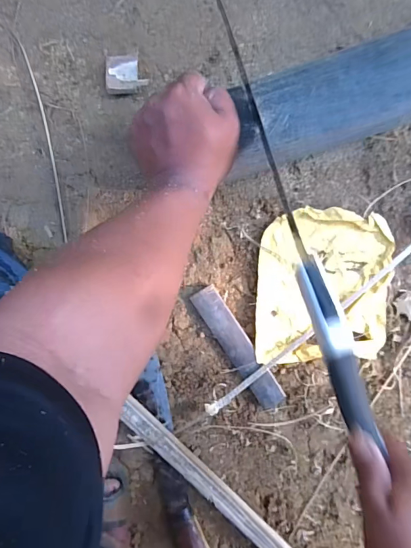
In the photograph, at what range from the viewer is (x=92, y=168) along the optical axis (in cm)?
47.0

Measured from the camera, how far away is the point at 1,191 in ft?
1.565

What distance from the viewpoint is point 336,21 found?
44.4cm

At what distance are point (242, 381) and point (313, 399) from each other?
0.090 meters

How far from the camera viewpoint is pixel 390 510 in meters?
0.290

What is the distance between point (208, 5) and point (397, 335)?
0.447 metres

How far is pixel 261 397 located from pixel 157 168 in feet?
0.964

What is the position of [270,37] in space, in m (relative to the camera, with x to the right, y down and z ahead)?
(0.075, -0.273, 0.447)

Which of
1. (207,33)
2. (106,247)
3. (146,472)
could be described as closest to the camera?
(106,247)

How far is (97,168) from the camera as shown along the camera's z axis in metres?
0.470

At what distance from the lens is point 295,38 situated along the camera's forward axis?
1.465 ft

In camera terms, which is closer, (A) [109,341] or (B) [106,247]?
(A) [109,341]

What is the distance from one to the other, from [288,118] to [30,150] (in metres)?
0.314

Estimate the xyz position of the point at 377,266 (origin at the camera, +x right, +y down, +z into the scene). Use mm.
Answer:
(208, -9, 467)

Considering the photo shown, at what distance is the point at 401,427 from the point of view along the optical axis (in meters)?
0.471

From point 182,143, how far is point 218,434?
354 millimetres

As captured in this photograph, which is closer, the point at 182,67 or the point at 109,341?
the point at 109,341

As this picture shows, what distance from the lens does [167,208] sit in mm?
292

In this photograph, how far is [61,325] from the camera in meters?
0.189

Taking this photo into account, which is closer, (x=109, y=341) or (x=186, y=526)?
(x=109, y=341)

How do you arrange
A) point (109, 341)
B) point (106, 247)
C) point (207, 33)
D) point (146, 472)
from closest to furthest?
point (109, 341) < point (106, 247) < point (207, 33) < point (146, 472)

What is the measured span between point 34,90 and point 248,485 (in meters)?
0.558

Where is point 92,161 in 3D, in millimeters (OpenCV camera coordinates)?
(-138, -137, 470)
